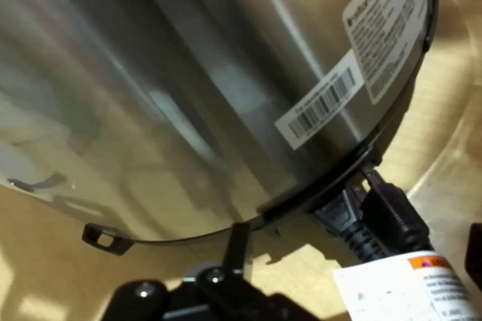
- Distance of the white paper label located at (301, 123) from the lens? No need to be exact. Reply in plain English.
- The camera is separated from the white paper label located at (301, 123) by 15 cm.
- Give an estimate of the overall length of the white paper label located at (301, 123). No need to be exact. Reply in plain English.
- A ruler laid along the white paper label located at (301, 123) would read about 4 cm.
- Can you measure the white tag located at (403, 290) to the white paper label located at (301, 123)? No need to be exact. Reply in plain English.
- The actual distance between the white tag located at (403, 290) and the white paper label located at (301, 123) is close to 7 cm.
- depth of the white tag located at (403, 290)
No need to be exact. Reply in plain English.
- The white tag located at (403, 290) has a depth from the camera of 15 cm.
